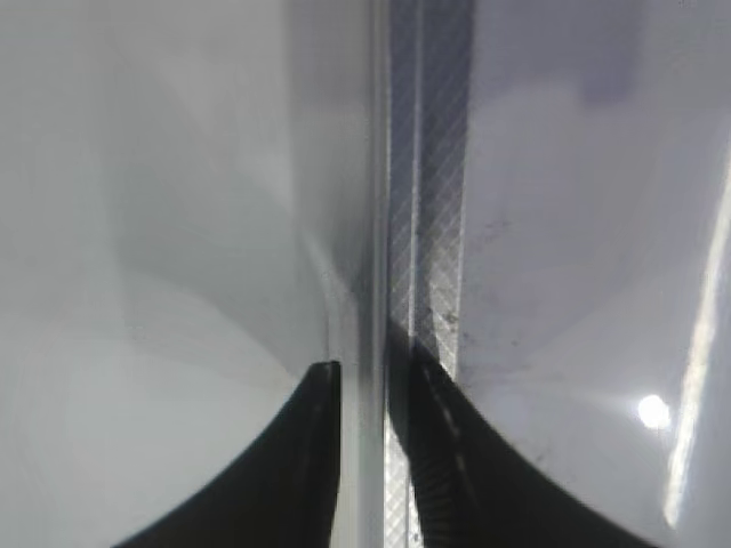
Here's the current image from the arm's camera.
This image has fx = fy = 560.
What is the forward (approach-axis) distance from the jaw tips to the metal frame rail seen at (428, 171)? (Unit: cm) approximately 1.2 cm
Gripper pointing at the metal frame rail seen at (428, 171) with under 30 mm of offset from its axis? no
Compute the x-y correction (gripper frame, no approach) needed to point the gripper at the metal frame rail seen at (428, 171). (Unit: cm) right 1.0 cm / up 5.1 cm
